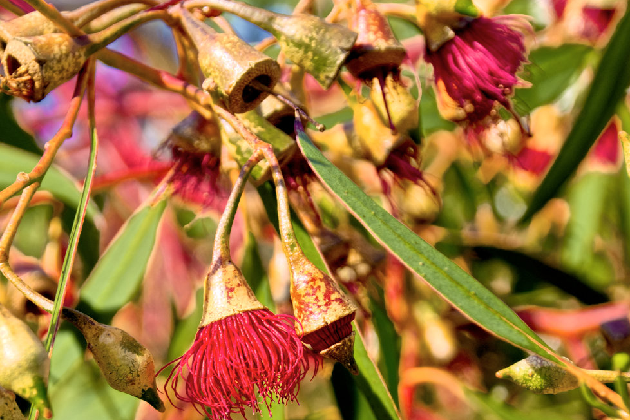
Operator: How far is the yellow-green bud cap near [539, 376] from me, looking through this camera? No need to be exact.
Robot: 8 inches.
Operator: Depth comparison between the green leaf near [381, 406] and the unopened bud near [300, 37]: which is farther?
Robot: The green leaf.
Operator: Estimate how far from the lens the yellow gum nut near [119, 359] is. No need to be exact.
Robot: 8 inches.
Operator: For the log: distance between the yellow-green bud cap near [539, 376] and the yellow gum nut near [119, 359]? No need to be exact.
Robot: 3 inches.
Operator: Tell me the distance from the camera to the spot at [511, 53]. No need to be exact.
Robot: 10 inches.
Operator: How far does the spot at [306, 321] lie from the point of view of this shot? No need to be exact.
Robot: 8 inches.
